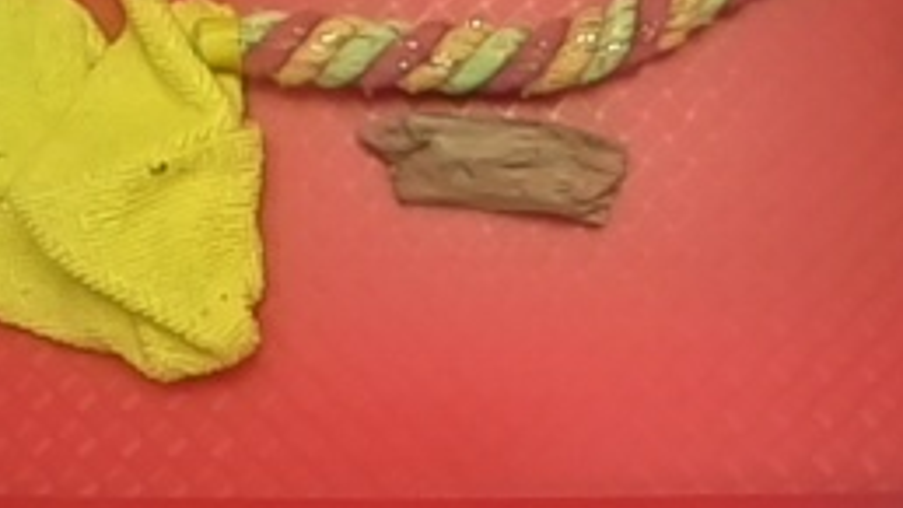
At what distance from the camera does the crumpled yellow cloth appear? -> Maybe 0.283 m.
Can the hand, opened 0.04 m, get around the brown wood chip? Return a boolean. -> true
